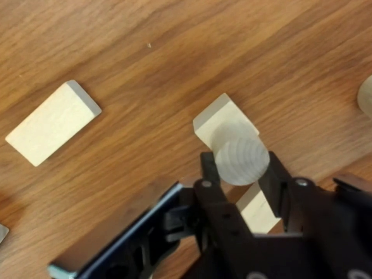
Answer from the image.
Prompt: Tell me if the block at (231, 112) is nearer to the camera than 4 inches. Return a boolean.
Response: false

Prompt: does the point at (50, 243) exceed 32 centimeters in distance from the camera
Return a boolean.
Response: false

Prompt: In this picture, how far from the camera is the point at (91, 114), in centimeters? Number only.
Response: 18.8

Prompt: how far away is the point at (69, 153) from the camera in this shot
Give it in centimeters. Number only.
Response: 21.4

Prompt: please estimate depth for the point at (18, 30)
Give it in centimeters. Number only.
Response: 18.4

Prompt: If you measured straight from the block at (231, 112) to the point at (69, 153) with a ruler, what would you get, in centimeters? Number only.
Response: 12.3

